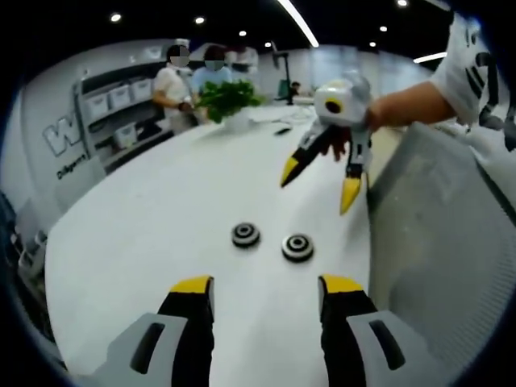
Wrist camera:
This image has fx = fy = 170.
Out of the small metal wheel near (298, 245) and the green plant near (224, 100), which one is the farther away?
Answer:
The green plant
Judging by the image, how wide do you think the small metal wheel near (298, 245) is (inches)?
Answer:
Roughly 1.7 in
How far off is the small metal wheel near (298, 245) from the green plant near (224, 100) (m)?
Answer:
Roughly 0.793 m
